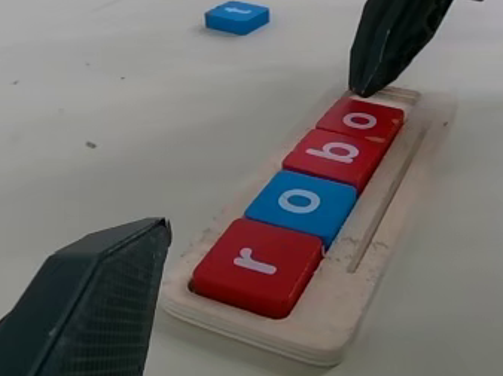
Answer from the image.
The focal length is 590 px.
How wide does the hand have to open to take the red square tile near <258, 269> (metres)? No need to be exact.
roughly 0.03 metres
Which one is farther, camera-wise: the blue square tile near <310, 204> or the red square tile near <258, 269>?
the blue square tile
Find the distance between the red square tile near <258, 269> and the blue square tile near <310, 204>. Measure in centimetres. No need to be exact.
roughly 4 centimetres
